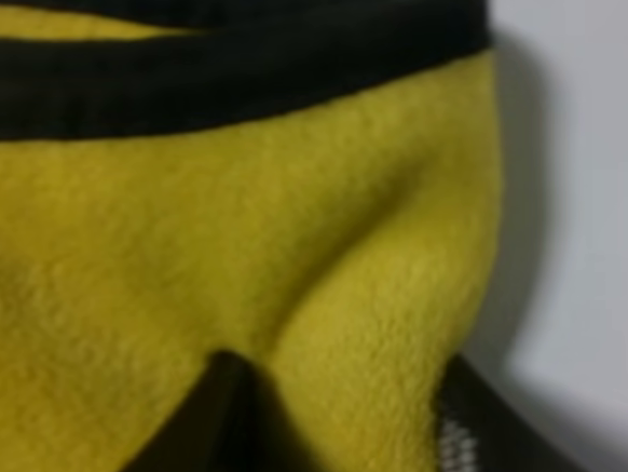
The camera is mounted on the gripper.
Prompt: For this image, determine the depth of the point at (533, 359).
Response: 10.5 centimeters.

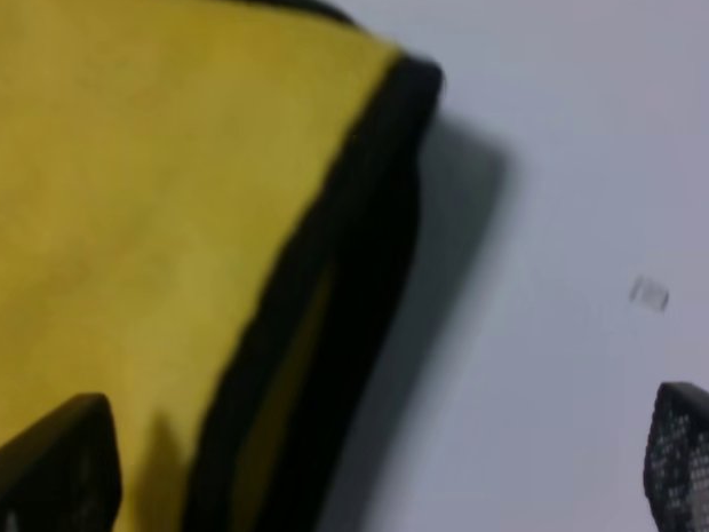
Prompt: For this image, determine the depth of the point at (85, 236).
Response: 14.2 centimeters.

